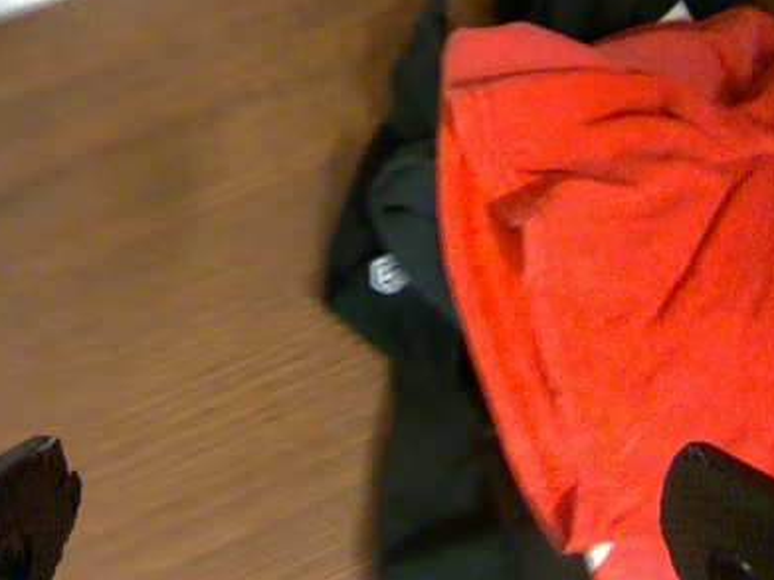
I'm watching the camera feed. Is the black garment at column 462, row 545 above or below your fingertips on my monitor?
below
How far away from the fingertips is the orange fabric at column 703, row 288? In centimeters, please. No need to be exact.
21 centimeters
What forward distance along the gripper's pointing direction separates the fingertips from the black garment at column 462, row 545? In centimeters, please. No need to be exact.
11 centimeters
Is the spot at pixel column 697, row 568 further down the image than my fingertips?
yes
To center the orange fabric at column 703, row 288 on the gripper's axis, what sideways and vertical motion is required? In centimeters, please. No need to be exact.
right: 14 centimeters and down: 5 centimeters
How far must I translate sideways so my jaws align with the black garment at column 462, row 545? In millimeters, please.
right: 38 millimeters
